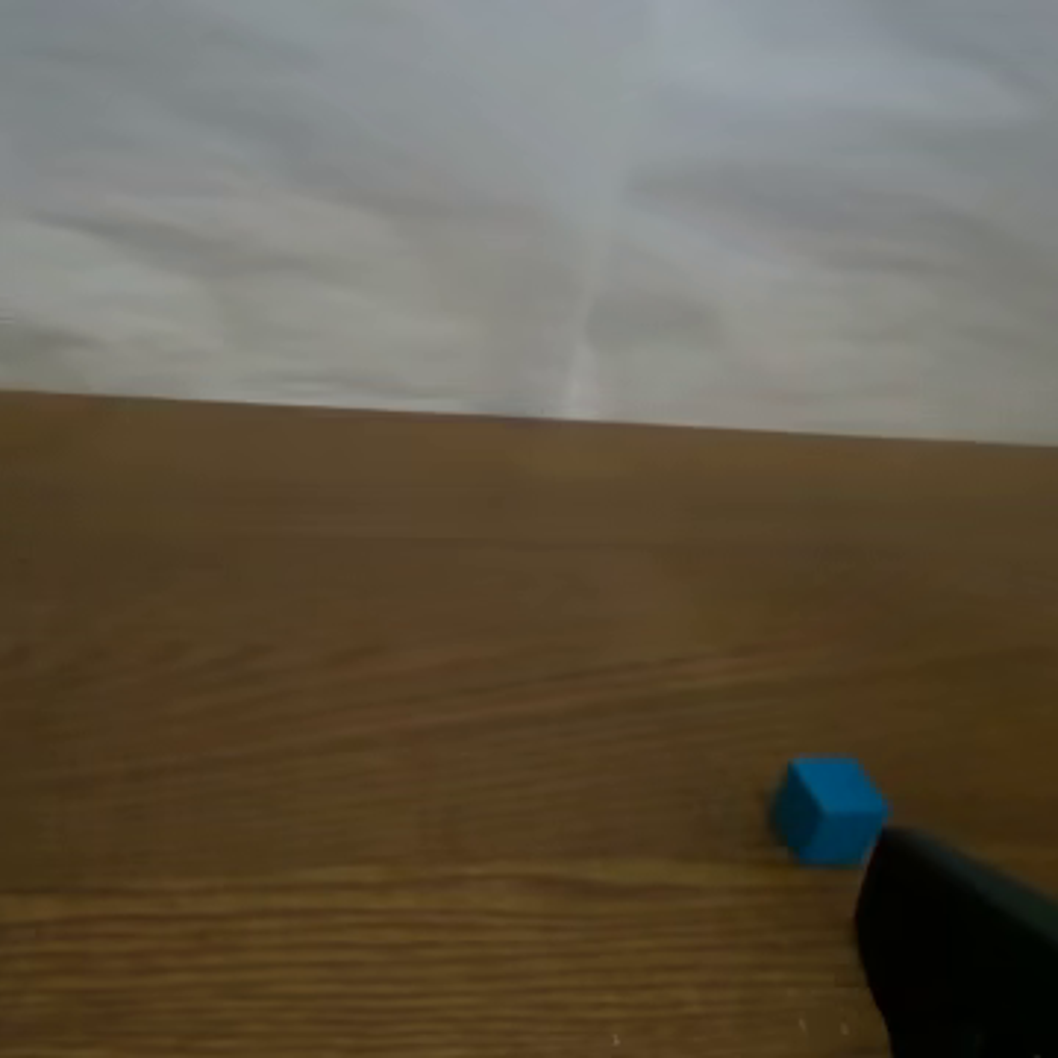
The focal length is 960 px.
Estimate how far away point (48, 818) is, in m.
0.318
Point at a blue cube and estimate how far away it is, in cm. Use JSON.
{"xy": [833, 809], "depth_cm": 33.2}
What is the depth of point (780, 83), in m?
0.582
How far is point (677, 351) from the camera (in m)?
0.667
